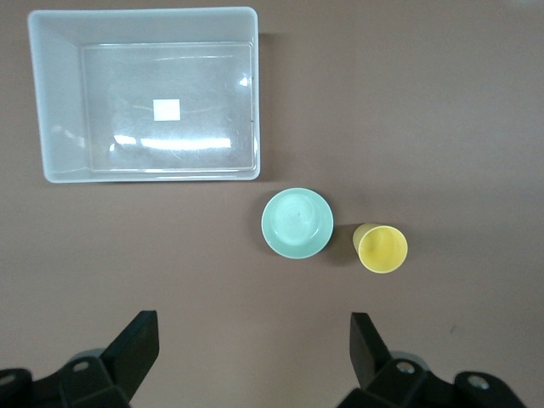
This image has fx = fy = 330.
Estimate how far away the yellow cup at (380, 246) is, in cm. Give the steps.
Actual size ≈ 8.6 cm
Edges: (380, 224), (380, 273)
Size in the image = 273 − 224 = 49 px
Distance = focal length × actual size / size in the image = 330 × 8.6 / 49 = 57.9 cm
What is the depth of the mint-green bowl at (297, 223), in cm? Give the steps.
Actual size ≈ 12.2 cm
Edges: (262, 223), (332, 223)
Size in the image = 332 − 262 = 70 px
Distance = focal length × actual size / size in the image = 330 × 12.2 / 70 = 57.5 cm
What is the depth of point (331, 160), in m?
0.582
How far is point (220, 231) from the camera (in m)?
0.598
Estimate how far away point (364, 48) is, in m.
0.556
